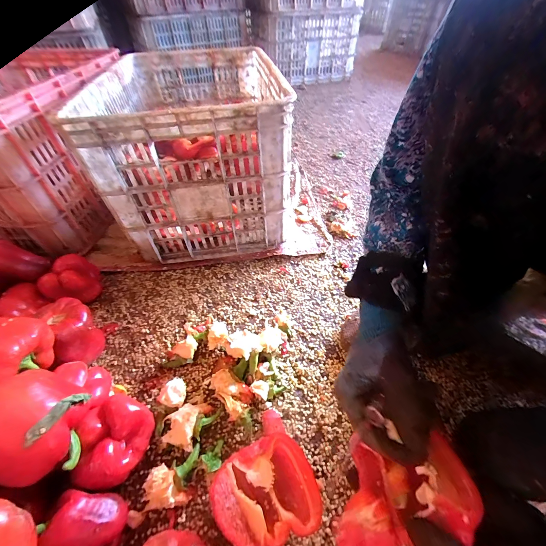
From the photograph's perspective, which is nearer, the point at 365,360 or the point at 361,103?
the point at 365,360

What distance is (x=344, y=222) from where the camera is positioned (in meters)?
0.649

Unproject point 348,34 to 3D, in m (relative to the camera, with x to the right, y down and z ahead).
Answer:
(0.392, -1.243, 1.355)

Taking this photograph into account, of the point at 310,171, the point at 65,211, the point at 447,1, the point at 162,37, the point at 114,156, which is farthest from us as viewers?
the point at 447,1

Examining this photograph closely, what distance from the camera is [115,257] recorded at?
1.953 ft

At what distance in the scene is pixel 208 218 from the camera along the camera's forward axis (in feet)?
1.653

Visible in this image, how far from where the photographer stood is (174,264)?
56.5 centimetres

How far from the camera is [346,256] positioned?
59.4 cm

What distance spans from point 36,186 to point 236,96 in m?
0.598

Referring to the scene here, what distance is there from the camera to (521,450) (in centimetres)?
27.7

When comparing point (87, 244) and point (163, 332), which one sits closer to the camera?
point (163, 332)

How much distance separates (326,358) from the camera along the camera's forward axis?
17.37 inches

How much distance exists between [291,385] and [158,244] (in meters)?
0.378

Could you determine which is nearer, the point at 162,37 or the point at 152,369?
the point at 152,369

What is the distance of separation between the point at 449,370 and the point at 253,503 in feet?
1.144

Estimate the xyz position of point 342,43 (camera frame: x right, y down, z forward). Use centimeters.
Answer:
(36.7, -122.1, 137.9)

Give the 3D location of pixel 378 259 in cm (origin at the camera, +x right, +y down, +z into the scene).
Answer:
(13.1, -1.6, 32.5)

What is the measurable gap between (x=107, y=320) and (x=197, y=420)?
276 mm

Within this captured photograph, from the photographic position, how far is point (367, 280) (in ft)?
1.079

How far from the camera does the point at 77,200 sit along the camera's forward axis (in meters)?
0.562

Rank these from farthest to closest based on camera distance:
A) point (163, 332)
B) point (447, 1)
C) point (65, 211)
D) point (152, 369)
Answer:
1. point (447, 1)
2. point (65, 211)
3. point (163, 332)
4. point (152, 369)

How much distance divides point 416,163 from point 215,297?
0.403 meters

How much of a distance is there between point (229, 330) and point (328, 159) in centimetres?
70.9
